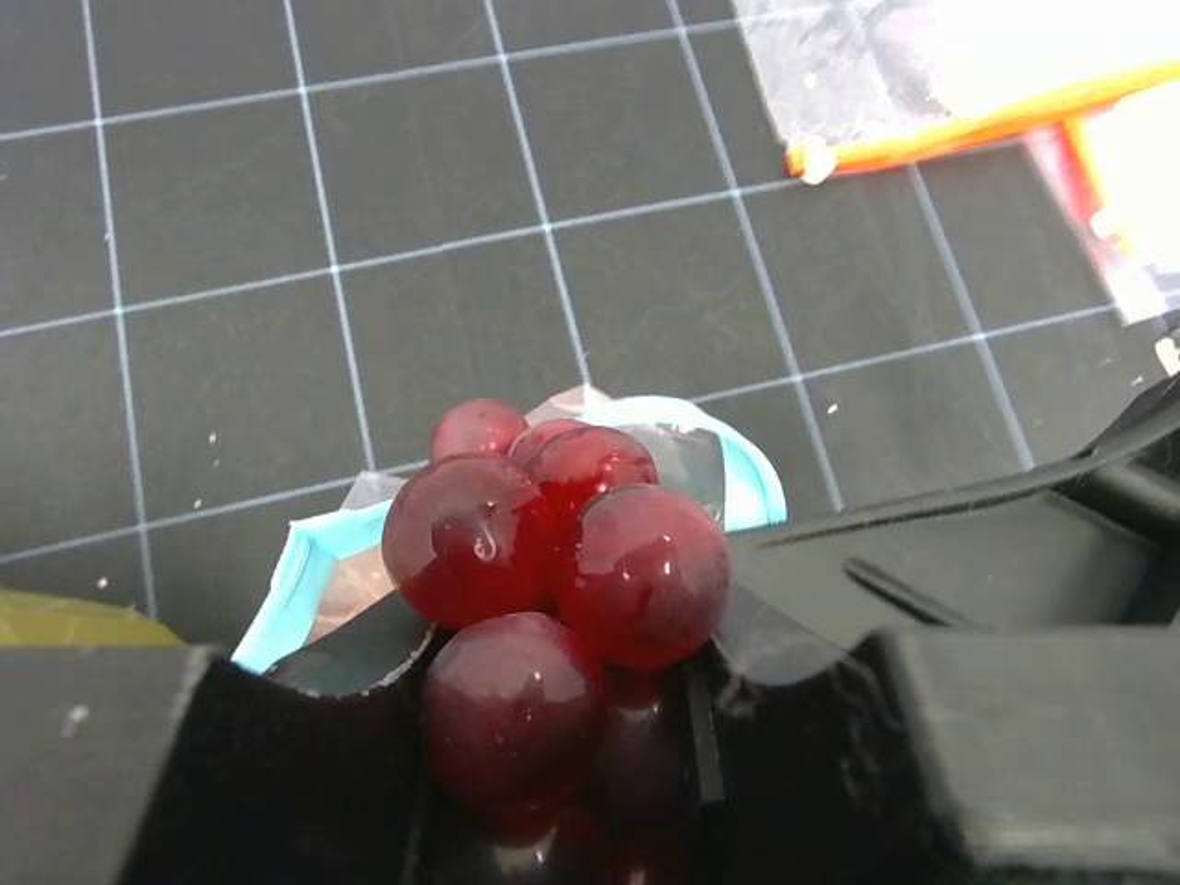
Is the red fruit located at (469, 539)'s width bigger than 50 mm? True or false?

false

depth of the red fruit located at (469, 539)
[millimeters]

~79 mm

